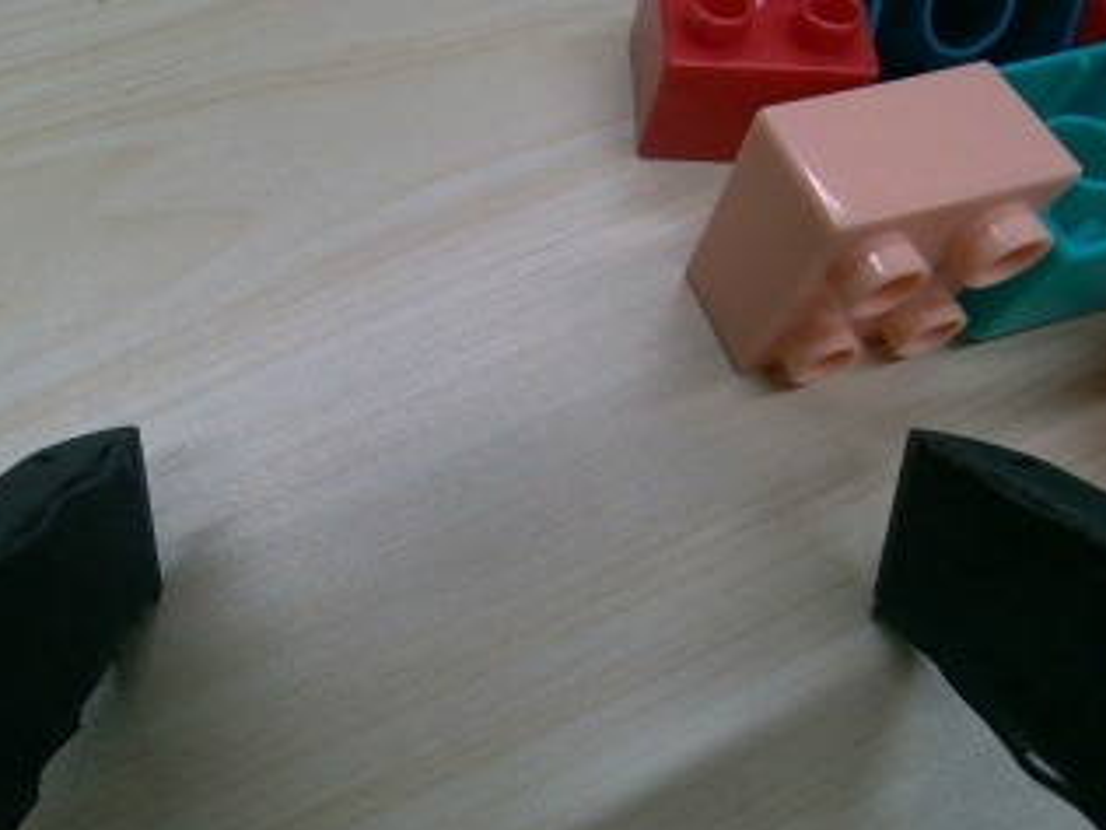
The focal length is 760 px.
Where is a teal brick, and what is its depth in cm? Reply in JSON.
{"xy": [1104, 194], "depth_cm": 9.7}
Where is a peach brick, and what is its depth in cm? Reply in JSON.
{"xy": [883, 239], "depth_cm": 8.5}
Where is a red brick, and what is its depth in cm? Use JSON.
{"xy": [743, 68], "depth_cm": 11.3}
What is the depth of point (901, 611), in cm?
8.8
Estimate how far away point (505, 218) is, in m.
0.124
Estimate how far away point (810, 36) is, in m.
0.112
